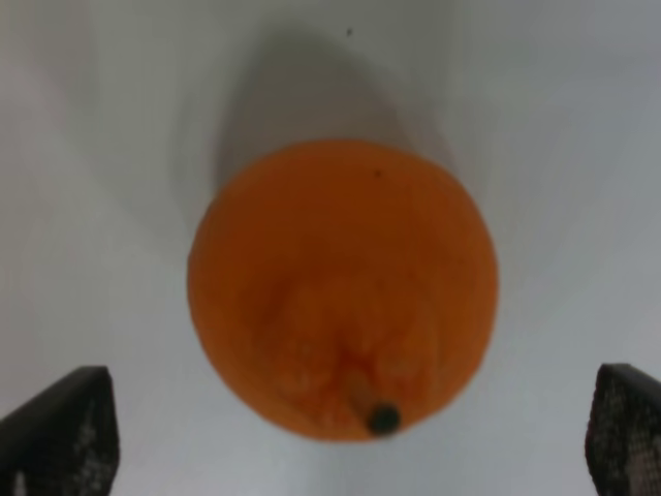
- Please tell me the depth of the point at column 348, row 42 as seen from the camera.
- From the lens, the point at column 348, row 42 is about 18 cm away.
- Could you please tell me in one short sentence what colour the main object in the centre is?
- The main object in the centre is orange.
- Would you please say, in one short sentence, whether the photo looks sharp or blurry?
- The photo looks rather blurry, with soft edges throughout.
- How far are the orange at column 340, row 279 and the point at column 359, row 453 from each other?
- distance from the orange at column 340, row 279 to the point at column 359, row 453 is roughly 11 cm
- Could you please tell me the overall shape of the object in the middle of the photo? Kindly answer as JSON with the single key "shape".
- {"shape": "round"}
